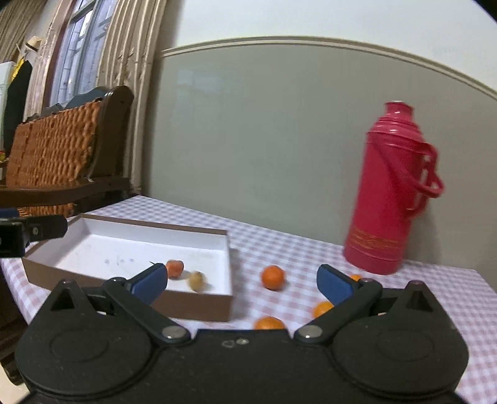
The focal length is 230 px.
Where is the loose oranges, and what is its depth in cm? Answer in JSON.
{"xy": [272, 277], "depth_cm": 34.8}
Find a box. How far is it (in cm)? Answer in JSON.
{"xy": [199, 306], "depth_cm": 26.0}
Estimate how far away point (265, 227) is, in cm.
67.3
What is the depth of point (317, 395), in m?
0.034
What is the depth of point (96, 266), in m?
0.329
